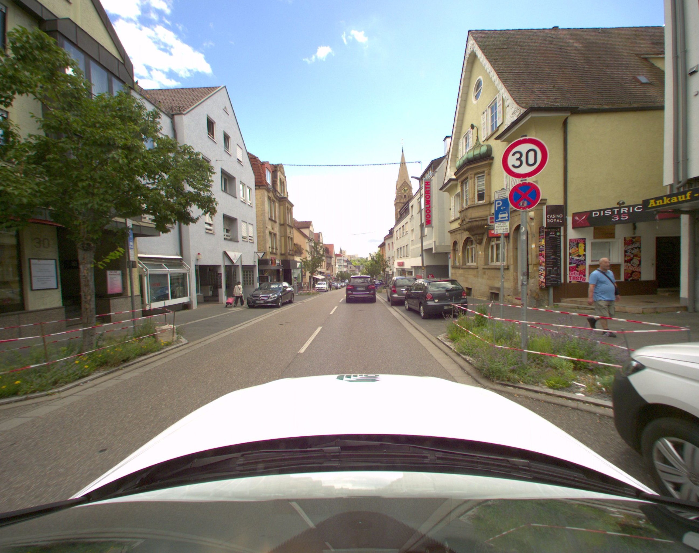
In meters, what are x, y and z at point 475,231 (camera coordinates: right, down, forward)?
(6.62, -2.34, 14.28)

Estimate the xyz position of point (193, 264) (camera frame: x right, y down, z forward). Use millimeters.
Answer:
(-8741, -561, 14226)

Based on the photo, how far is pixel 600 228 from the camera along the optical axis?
10.0 metres

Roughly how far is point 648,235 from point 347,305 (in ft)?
42.7

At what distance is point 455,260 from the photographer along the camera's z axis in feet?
60.3

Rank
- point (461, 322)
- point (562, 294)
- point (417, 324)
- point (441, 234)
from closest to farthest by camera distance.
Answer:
point (461, 322) → point (417, 324) → point (562, 294) → point (441, 234)

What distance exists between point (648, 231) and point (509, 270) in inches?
191

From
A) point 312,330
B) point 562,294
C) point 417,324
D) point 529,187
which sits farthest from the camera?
point 562,294

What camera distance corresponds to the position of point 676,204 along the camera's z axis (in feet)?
22.9

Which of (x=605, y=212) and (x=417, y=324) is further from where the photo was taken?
(x=605, y=212)

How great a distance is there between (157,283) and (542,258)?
18542mm

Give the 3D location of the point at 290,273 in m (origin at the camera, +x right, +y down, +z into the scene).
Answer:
(-8.22, -0.19, 33.64)

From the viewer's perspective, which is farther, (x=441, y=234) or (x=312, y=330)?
(x=441, y=234)

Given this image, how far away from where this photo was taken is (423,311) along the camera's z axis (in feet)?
31.0

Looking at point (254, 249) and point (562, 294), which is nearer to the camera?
point (562, 294)

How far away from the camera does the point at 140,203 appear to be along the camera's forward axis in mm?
5580

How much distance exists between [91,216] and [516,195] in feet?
25.2

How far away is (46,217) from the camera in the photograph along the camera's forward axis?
5530 mm

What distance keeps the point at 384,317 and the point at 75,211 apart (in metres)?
8.92

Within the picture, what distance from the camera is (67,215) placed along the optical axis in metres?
5.31

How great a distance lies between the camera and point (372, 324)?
8.71 meters

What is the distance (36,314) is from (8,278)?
1207 mm

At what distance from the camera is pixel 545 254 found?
9.82m
